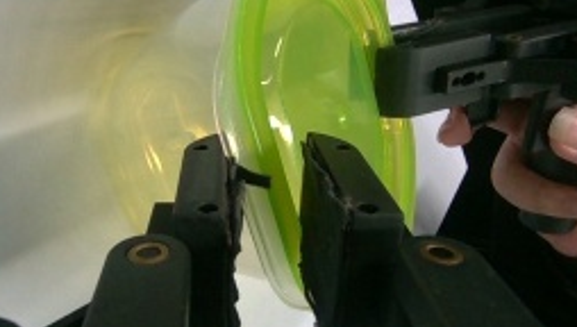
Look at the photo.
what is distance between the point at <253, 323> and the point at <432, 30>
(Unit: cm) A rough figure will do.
13 cm
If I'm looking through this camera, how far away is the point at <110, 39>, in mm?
154 mm
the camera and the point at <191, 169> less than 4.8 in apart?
Yes
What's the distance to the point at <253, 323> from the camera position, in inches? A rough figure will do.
7 in
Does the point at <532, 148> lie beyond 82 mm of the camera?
Yes
